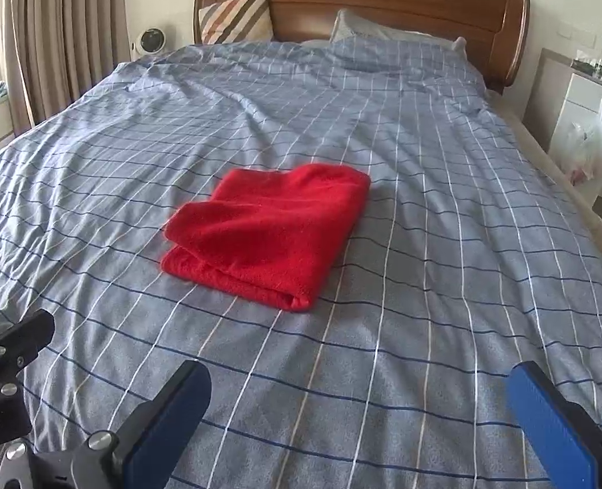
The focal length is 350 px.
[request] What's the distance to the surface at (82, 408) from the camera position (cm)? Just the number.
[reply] 23.8
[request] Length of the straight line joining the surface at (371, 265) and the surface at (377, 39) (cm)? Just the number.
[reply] 137.4
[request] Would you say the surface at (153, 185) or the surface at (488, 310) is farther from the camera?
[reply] surface at (153, 185)
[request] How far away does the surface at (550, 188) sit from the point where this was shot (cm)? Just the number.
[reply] 56.3
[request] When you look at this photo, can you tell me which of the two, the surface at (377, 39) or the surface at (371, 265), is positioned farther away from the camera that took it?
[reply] surface at (377, 39)
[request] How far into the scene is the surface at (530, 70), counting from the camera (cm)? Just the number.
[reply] 146.9
